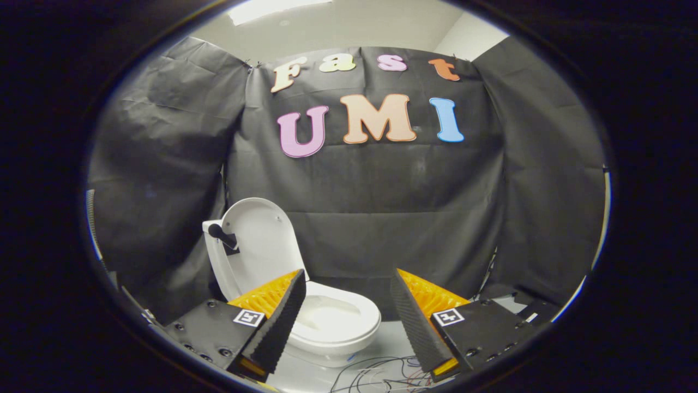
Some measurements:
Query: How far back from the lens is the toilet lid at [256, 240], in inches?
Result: approximately 21.2 in
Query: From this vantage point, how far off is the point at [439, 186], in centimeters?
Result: approximately 73.9 cm
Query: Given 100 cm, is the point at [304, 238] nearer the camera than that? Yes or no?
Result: yes
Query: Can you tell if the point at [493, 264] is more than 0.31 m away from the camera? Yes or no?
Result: yes
